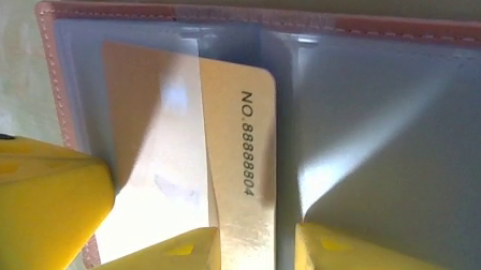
1. Follow the gripper's pointing line: does it get within 4 centimeters of the gold card at [193, 118]? Return a boolean.
True
2. how far ahead along the gripper direction is the gold card at [193, 118]
Around 1.7 centimeters forward.
